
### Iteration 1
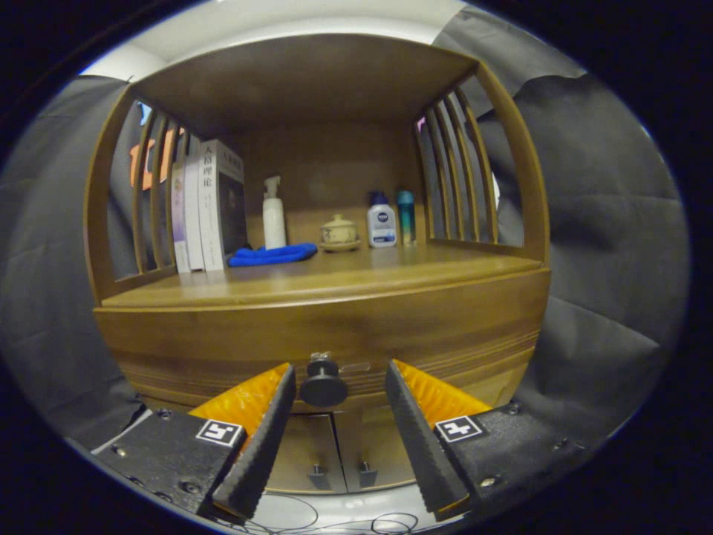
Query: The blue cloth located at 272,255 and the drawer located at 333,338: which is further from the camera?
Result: The blue cloth.
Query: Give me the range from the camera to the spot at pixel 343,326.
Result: Approx. 18.3 centimeters.
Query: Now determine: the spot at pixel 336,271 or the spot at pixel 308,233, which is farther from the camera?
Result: The spot at pixel 308,233.

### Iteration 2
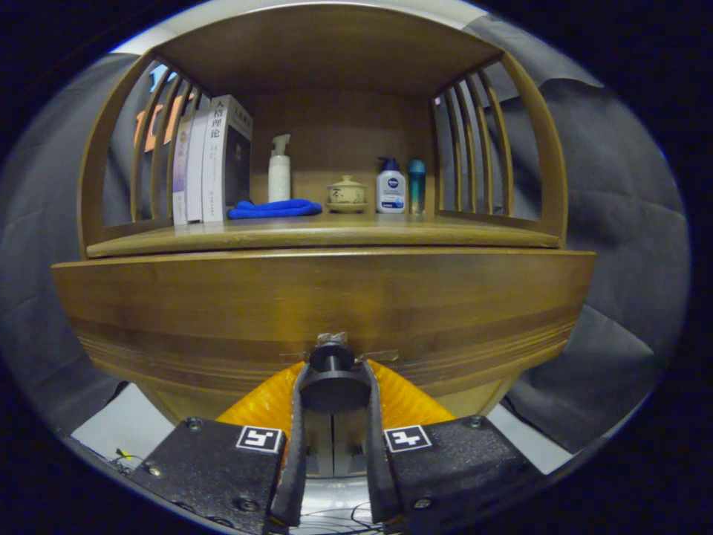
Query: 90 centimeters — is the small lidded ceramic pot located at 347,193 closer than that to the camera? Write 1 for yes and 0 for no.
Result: 1
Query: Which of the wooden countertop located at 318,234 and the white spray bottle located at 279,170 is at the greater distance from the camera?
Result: The white spray bottle.
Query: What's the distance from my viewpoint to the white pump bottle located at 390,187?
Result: Approx. 45.1 centimeters.
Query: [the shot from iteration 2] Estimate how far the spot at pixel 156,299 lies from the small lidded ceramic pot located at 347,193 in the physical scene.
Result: Approx. 36.4 centimeters.

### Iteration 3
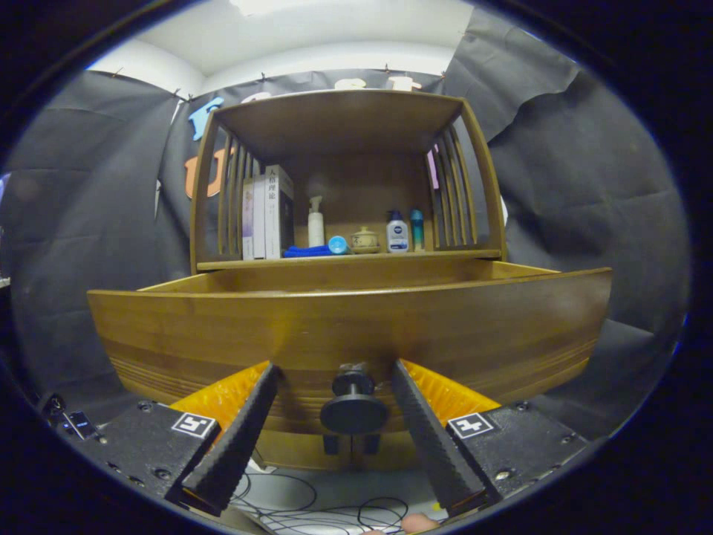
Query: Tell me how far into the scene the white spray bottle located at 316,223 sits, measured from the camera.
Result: Approx. 65.4 centimeters.
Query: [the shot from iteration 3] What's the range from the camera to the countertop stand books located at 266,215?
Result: Approx. 53.4 centimeters.
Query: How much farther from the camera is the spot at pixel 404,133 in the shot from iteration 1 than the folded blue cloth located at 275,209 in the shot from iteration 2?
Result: 19.6 centimeters.
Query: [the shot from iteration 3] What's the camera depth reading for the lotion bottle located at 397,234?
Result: Approx. 66.4 centimeters.
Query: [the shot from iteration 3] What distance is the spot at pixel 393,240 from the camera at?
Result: Approx. 66.5 centimeters.
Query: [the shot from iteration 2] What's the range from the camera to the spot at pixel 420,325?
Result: Approx. 15.1 centimeters.
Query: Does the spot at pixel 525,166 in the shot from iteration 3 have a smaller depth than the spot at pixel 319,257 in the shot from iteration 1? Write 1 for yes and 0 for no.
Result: 0
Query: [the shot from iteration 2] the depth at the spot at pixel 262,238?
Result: Approx. 12.8 centimeters.
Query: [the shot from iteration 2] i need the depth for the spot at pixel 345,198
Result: Approx. 41.5 centimeters.
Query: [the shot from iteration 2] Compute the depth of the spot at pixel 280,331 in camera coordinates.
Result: Approx. 13.8 centimeters.
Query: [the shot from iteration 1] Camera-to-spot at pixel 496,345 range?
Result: Approx. 22.2 centimeters.
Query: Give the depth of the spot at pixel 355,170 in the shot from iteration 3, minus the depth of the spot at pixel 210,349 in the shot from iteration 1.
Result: 50.9 centimeters.
